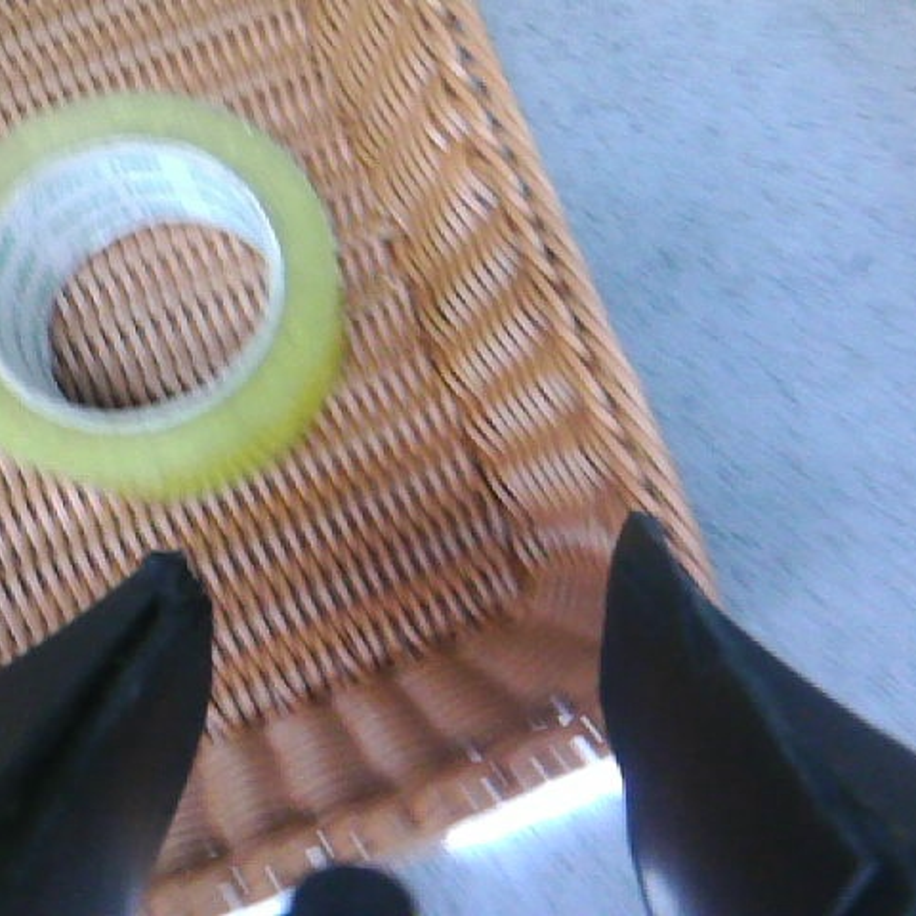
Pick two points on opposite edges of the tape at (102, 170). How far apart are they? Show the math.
Physical span ≈ 11.1 cm
Edge pixels: (128, 96), (128, 493)
Span in the image = 493 − 96 = 397 px
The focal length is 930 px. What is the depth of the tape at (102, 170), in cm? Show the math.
Distance from the camera = focal length × physical span ÷ span in the image = 930 × 11.1 ÷ 397 = 26.0 cm
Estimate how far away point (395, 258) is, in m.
0.308
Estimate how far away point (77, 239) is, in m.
0.287
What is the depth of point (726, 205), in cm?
32.8
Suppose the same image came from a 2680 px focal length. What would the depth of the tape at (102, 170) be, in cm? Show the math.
Distance from the camera = focal length × physical span ÷ span in the image = 2680 × 11.1 ÷ 397 = 74.9 cm
